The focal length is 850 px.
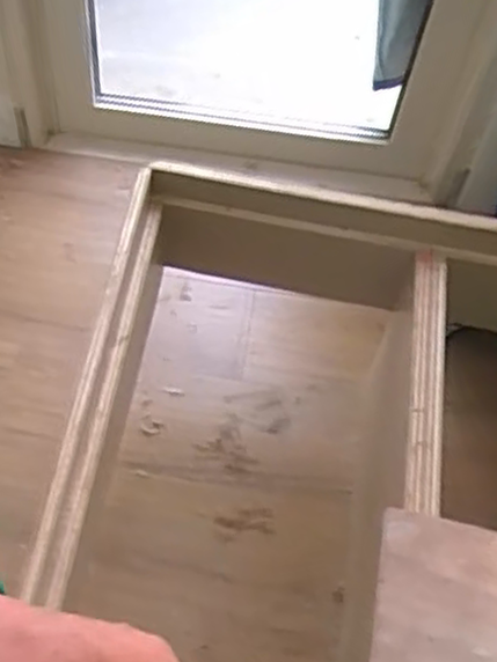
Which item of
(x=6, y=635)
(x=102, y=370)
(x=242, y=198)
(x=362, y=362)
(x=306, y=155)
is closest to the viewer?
(x=6, y=635)

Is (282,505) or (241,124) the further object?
(241,124)

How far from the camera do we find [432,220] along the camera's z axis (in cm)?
118.9

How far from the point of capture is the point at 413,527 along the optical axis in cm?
94.9

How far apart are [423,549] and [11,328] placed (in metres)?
0.93

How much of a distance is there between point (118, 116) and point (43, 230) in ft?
1.04

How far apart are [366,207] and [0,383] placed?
2.402 ft

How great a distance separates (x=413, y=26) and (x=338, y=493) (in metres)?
0.86

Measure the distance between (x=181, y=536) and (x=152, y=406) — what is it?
0.767 ft

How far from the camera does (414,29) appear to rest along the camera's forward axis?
1.59m

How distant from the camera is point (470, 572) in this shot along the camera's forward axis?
3.058 feet

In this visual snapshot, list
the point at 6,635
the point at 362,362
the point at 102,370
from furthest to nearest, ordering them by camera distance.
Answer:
the point at 362,362 > the point at 102,370 > the point at 6,635

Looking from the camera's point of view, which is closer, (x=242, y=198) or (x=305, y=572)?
(x=242, y=198)

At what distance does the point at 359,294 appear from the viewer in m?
1.31

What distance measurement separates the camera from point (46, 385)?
1505 mm

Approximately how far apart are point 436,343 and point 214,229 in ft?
1.16

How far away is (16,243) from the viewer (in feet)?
5.54

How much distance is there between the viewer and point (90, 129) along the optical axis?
1.83 meters

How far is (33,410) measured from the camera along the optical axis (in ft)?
4.83

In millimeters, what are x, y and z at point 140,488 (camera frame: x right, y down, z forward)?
(-178, 261, 1385)

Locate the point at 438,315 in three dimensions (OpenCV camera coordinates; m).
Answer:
(0.246, -0.021, 1.141)

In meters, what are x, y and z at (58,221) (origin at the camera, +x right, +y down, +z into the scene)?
(-0.394, -0.227, 1.720)

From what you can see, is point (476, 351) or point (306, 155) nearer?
point (476, 351)
